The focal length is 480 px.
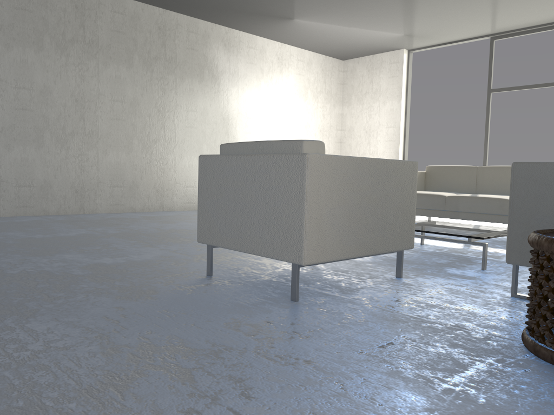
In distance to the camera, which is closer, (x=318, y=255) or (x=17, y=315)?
(x=17, y=315)

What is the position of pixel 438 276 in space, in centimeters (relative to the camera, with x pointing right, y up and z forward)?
(85, -36, 251)

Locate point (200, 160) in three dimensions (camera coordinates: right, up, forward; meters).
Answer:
(-0.37, 0.23, 2.35)

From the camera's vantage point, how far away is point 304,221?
1851mm

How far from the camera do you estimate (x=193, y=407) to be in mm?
1036

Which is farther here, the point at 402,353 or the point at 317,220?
the point at 317,220

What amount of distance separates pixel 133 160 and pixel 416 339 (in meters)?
4.87

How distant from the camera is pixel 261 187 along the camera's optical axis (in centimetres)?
203

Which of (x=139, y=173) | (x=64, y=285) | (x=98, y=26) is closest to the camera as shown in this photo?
(x=64, y=285)

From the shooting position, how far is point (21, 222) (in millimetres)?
4368

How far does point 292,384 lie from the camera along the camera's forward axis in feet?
3.81

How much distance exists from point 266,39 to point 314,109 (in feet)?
4.61

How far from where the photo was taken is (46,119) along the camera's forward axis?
5.07 metres

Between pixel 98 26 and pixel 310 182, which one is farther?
pixel 98 26

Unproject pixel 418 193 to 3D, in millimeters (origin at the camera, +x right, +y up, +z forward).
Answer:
(1362, 138, 4617)

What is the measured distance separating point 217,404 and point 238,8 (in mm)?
5539

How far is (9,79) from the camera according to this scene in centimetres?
480

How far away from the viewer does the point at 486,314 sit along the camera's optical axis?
71.9 inches

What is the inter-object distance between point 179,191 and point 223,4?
2.34 metres

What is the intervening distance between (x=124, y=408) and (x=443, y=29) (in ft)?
21.5

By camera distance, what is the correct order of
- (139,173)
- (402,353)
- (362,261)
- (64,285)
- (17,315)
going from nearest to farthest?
(402,353) → (17,315) → (64,285) → (362,261) → (139,173)

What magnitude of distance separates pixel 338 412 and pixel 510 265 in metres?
2.27

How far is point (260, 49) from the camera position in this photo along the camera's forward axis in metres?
6.98
